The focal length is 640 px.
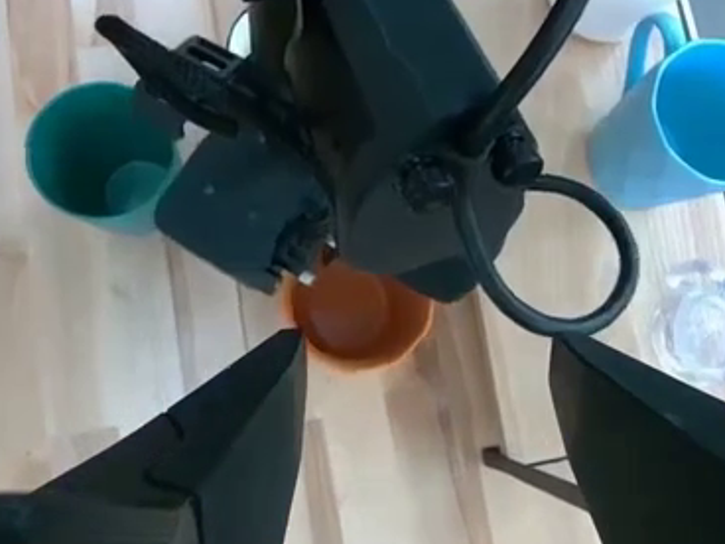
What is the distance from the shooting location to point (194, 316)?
44.0 cm

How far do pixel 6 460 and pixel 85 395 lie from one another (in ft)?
0.20

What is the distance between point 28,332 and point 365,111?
349mm

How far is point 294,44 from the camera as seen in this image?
191 mm

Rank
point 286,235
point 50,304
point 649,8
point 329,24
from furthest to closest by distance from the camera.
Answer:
1. point 50,304
2. point 649,8
3. point 286,235
4. point 329,24

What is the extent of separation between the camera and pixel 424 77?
15.6 centimetres

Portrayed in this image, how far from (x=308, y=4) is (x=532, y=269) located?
11.33 inches

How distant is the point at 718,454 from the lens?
0.215 feet

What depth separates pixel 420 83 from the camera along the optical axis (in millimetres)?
155

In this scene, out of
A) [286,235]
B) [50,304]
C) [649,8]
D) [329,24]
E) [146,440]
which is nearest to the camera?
[146,440]

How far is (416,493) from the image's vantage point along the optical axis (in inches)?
17.37

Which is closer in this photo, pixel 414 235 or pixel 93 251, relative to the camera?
pixel 414 235

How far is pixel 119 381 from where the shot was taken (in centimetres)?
42.8

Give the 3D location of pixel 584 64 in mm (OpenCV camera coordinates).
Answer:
(160, -150, 450)

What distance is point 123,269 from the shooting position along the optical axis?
438mm

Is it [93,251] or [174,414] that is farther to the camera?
[93,251]

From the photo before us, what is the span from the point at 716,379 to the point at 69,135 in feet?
1.43

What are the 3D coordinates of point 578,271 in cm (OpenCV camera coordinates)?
(14.6, -0.1, 42.9)

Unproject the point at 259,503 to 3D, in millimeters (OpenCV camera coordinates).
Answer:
(-12, 27, 77)

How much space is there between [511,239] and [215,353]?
0.698 feet

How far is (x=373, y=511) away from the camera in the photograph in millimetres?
436

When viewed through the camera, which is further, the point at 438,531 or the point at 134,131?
the point at 438,531

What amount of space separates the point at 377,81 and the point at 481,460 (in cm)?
34.9
